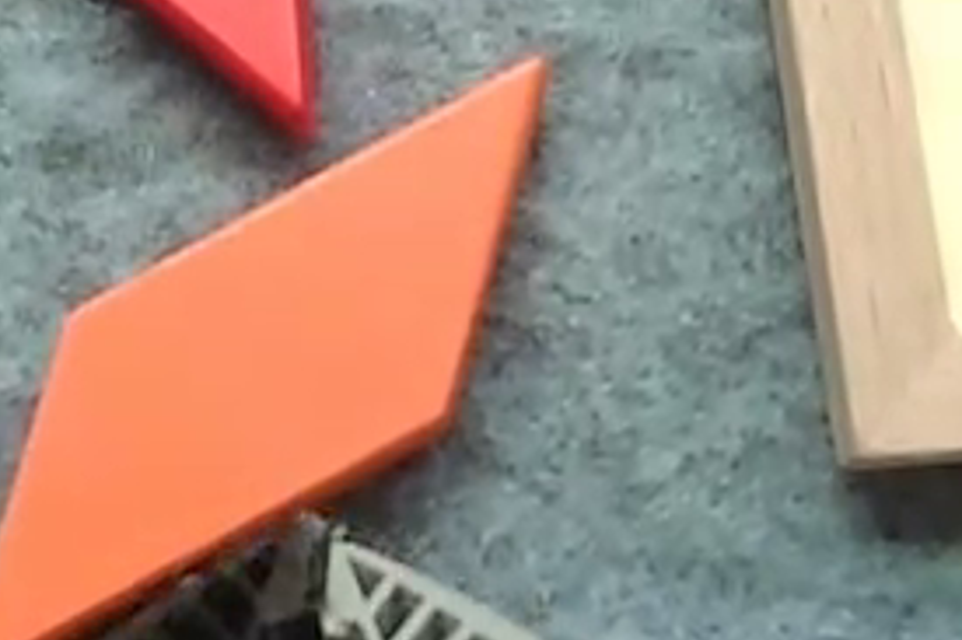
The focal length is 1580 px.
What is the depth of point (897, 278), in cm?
13.5
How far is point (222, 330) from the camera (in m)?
0.139
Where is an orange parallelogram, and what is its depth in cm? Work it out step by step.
Pixel: (260, 372)
Edge pixels: (183, 253), (320, 497)
Size in the image = √((320 - 183)² + (497 - 253)²) = 280 px
Physical size ≈ 2.5 cm
Distance = focal length · physical size / size in the image = 1580 · 2.5 / 280 = 14.1 cm
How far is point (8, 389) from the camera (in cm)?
14.9
